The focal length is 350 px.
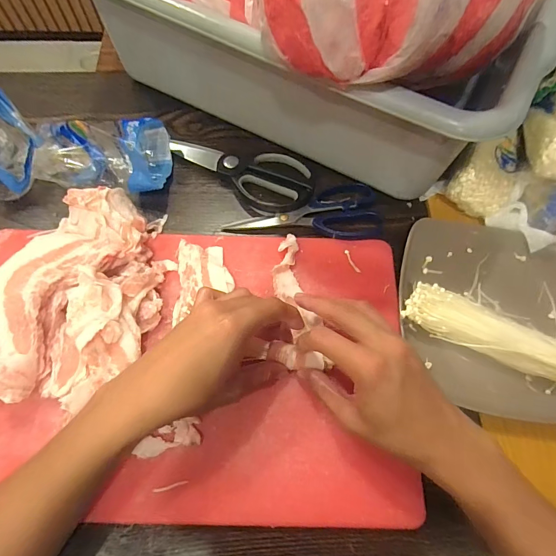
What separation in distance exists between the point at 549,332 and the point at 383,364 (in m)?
0.233

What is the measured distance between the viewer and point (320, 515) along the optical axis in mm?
269

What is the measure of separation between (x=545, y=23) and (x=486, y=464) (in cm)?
38.6

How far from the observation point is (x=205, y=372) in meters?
0.243

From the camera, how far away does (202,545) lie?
0.266 meters

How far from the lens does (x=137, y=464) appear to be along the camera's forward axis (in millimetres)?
280

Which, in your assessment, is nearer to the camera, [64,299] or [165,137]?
[64,299]

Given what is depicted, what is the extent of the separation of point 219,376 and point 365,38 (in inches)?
10.05

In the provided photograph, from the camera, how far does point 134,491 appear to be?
271 mm

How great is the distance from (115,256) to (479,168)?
38.8 centimetres

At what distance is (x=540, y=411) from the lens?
32.7 centimetres

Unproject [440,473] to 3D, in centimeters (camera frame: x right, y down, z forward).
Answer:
(11.2, 13.7, 23.4)

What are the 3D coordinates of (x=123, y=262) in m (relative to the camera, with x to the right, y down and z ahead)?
(-0.153, -0.013, 0.341)

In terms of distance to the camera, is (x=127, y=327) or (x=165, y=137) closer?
(x=127, y=327)

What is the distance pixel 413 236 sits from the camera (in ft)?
1.252

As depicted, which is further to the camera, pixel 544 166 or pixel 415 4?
pixel 544 166

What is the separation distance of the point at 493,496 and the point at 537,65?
1.135 ft

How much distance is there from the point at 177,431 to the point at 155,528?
3.03 inches

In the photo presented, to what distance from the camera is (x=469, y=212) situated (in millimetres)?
410

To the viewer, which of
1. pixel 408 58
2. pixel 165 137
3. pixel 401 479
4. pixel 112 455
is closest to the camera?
pixel 112 455

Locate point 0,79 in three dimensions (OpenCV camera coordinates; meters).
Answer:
(-0.356, -0.252, 0.457)

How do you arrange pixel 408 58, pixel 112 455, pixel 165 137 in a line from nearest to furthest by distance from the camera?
pixel 112 455 < pixel 408 58 < pixel 165 137

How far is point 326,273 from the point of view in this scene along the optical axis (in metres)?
0.373
